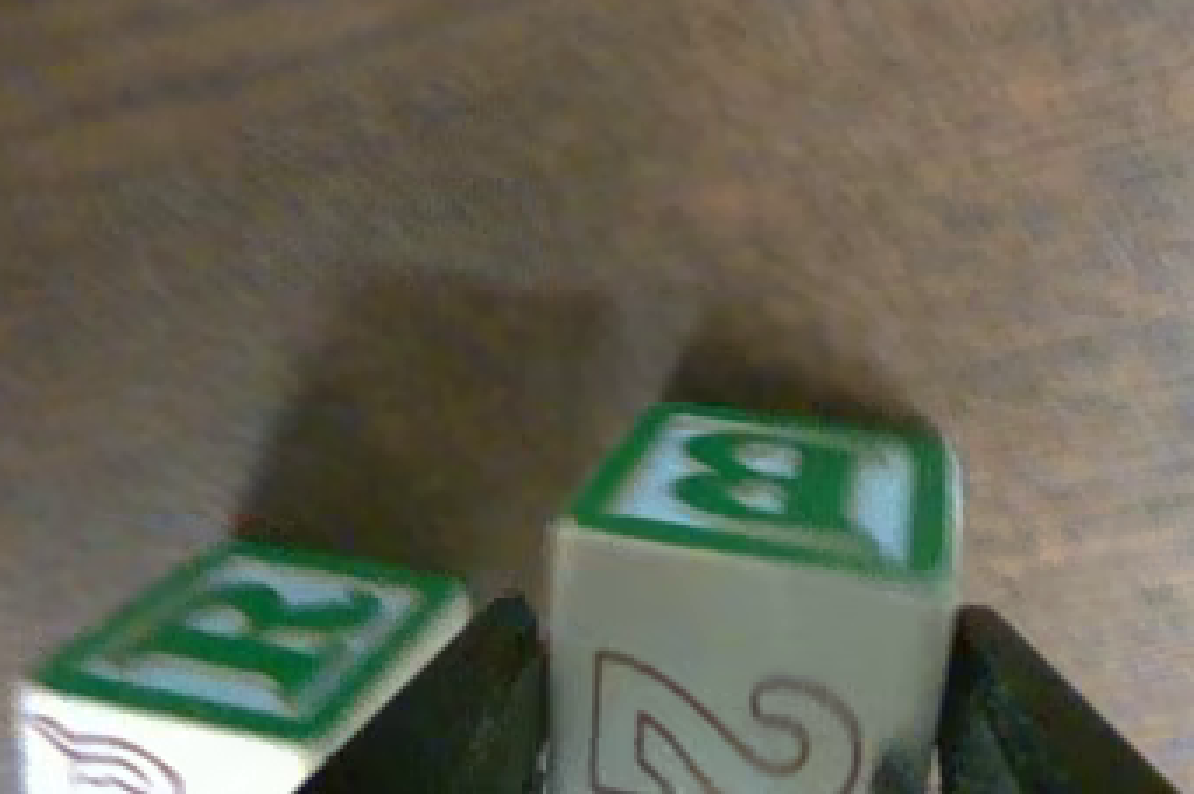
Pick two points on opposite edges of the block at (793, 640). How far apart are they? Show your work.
True size ≈ 2.9 cm
Edges: (554, 640), (947, 640)
Size in pixels = 947 − 554 = 393 px
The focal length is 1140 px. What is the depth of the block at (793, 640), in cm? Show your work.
Distance from the camera = focal length × true size ÷ size in pixels = 1140 × 2.9 ÷ 393 = 8.4 cm
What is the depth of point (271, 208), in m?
0.12
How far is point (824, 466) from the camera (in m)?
0.10
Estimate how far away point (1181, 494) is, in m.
0.10
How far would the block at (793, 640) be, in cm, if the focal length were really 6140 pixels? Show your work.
Distance from the camera = focal length × true size ÷ size in pixels = 6140 × 2.9 ÷ 393 = 45.3 cm
